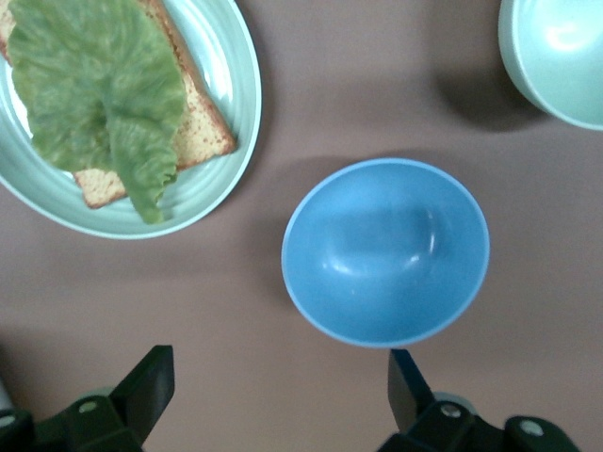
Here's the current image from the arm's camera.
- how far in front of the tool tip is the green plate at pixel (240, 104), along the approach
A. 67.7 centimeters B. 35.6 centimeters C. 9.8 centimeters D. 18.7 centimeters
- C
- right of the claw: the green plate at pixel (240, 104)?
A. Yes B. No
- B
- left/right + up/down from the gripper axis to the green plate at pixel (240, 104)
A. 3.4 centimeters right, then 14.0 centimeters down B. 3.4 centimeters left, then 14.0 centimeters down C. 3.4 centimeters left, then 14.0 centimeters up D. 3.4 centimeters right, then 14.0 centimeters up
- C
